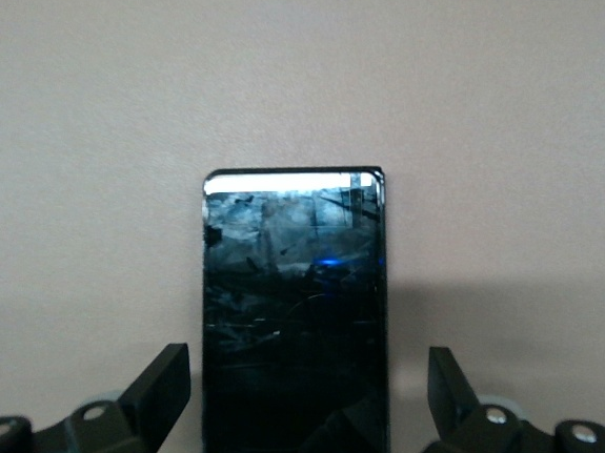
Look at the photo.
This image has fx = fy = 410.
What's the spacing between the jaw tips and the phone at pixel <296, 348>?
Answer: 13 millimeters
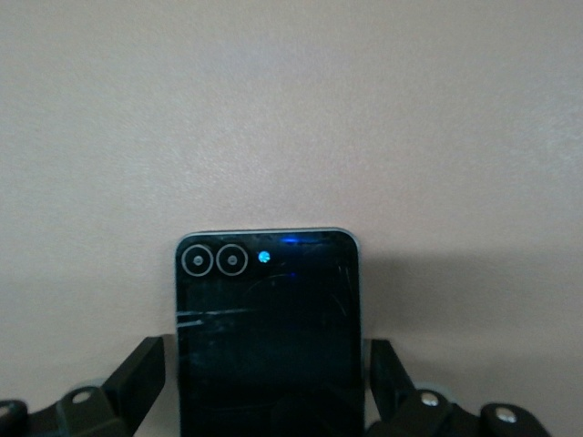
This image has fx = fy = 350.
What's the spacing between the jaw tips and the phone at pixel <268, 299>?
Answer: 42 millimeters
